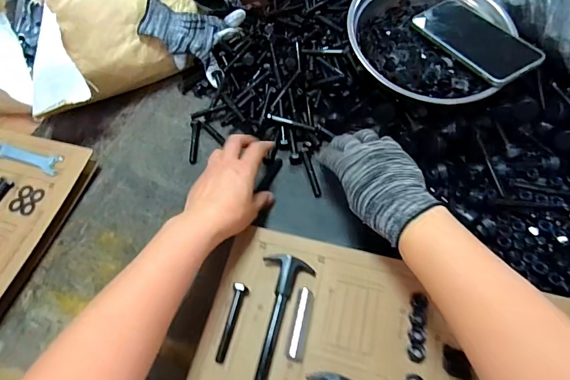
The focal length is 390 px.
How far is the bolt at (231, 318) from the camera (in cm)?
40.8
